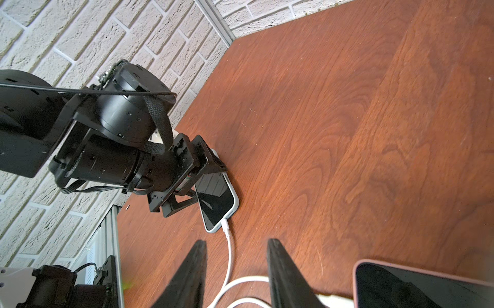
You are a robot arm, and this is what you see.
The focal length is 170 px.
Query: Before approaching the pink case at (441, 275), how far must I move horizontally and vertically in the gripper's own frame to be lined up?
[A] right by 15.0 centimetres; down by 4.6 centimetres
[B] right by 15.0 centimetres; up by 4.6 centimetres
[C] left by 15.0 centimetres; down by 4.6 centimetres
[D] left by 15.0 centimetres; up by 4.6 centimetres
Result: A
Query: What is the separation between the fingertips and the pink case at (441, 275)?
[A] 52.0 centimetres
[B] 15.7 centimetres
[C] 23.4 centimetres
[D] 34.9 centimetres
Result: B
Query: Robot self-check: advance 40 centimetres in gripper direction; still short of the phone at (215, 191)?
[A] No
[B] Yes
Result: A
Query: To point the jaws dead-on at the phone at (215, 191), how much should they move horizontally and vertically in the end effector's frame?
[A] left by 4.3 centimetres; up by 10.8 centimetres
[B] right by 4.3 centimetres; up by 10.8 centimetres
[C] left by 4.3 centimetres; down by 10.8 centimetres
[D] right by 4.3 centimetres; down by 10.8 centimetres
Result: C
